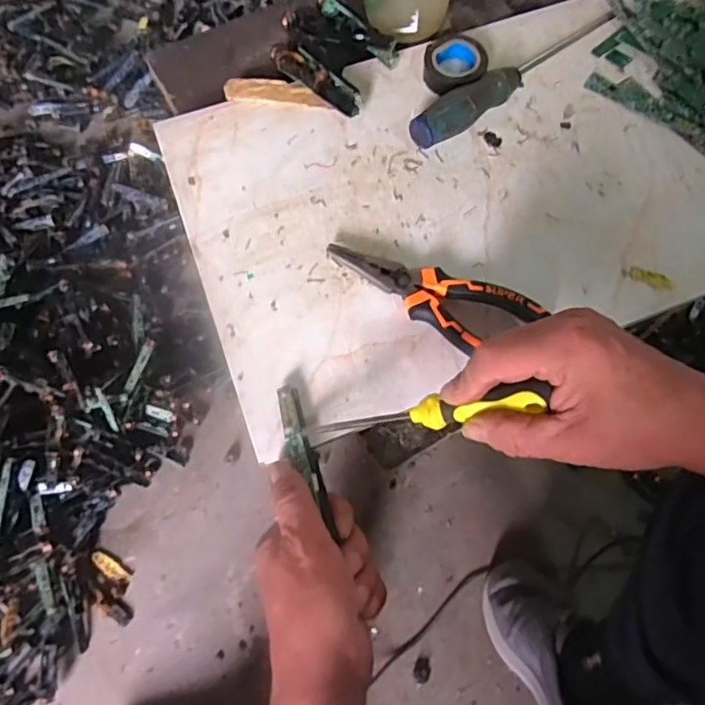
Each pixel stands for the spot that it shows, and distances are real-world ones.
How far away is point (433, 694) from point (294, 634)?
0.506 metres

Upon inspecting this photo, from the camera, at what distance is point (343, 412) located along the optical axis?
15.02 inches

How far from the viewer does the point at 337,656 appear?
29.2 cm

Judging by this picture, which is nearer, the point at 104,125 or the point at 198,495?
the point at 198,495

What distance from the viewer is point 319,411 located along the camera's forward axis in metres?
0.382

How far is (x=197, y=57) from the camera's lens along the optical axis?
502mm

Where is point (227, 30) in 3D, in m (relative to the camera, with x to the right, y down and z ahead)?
(-0.112, -0.289, 0.512)

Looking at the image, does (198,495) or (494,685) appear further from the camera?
(198,495)

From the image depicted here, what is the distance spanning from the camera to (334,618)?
29.7cm

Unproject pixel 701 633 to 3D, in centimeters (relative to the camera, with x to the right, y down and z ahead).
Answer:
(22.1, 17.7, 37.5)

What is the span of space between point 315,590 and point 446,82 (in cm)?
39.2

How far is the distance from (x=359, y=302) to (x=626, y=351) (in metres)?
0.189

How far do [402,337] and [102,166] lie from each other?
0.758 metres

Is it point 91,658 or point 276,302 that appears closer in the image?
point 276,302

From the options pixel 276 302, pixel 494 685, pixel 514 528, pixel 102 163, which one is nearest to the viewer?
pixel 276 302

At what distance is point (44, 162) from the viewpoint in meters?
0.942

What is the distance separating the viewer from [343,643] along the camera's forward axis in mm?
296

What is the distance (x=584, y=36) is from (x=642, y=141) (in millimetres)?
114

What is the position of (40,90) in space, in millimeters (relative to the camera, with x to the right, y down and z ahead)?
(-536, -450, 995)

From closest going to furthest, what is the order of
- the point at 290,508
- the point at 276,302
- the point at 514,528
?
the point at 290,508, the point at 276,302, the point at 514,528

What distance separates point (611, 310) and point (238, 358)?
0.858 feet

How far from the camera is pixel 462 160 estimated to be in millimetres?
452

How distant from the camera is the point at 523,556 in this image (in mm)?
757
